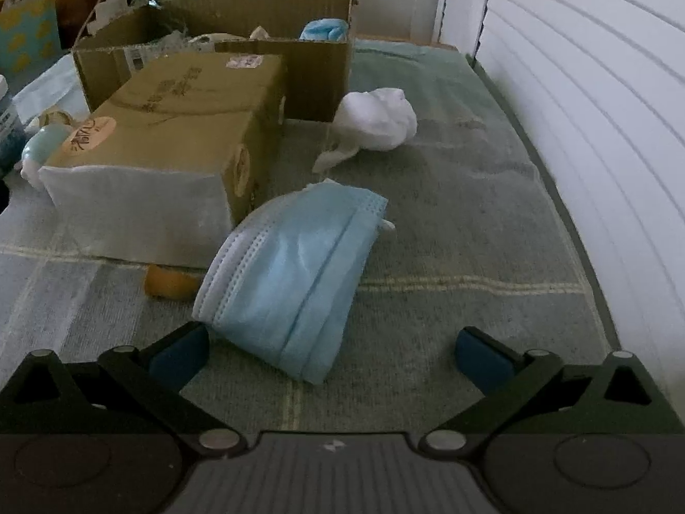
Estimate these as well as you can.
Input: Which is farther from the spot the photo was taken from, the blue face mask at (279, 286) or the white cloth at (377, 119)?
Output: white cloth
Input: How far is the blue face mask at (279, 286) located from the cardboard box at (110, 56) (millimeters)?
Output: 237
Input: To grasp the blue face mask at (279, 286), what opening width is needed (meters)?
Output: 0.05
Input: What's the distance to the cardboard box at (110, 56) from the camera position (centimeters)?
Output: 23
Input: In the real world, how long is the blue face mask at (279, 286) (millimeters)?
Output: 77
